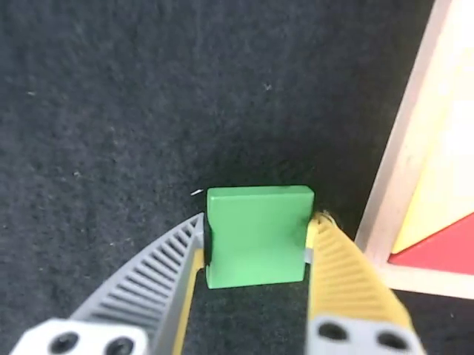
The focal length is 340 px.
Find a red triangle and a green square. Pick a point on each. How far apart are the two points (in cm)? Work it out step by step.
Red triangle: pixel (446, 251), depth: about 11.8 cm
Green square: pixel (259, 222), depth: about 10.9 cm
Offset in the image plane: about 6.7 cm
Depth offset = 11.8 - 10.9 = 0.9 cm
Distance = sqrt(offset in the image plane^2 + depth offset^2) = sqrt(6.7^2 + 0.9^2) = 6.8 cm
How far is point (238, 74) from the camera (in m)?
0.103
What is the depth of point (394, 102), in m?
0.106
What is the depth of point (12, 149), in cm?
11.1
